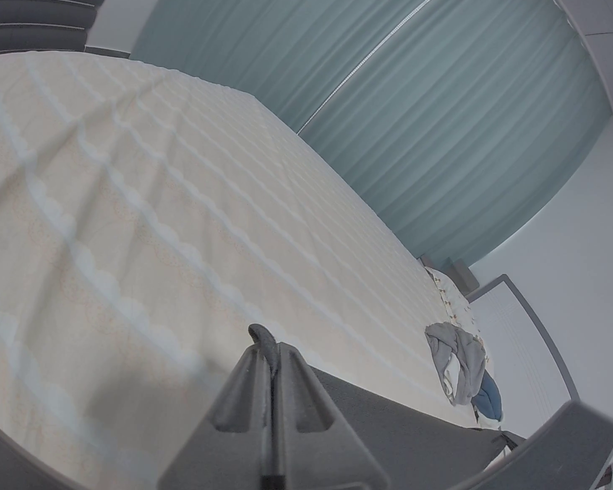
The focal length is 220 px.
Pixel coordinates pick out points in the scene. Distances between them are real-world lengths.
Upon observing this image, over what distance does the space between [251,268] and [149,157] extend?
18.6 cm

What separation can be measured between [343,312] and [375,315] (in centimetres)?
11.2

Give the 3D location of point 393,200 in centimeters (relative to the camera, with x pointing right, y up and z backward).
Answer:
(62.0, 30.3, -149.1)

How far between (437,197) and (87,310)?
5.802 ft

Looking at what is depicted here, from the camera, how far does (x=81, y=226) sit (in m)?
0.112

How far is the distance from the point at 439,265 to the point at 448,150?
927mm

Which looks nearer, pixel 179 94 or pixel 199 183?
pixel 199 183

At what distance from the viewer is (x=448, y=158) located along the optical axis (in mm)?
1302

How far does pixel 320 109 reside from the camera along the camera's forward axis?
1262mm

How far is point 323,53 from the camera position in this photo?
1.089 m

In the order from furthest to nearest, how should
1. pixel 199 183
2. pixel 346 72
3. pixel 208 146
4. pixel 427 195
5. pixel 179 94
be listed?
pixel 427 195 → pixel 346 72 → pixel 179 94 → pixel 208 146 → pixel 199 183

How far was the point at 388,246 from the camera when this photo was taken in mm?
880

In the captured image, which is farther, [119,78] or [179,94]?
[179,94]

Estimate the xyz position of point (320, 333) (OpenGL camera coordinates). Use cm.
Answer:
(1.9, -10.9, -25.9)

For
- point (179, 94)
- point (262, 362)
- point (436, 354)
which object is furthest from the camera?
point (436, 354)

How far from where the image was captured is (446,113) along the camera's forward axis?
1167mm

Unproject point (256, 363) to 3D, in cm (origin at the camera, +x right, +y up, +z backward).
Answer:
(-1.7, -4.5, -7.4)

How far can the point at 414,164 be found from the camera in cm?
135.7

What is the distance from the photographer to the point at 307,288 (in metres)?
0.295

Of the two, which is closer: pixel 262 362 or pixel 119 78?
pixel 262 362

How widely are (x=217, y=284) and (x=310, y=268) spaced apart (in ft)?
0.546

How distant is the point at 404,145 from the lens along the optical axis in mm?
1309

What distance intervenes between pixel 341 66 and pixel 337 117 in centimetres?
33.1
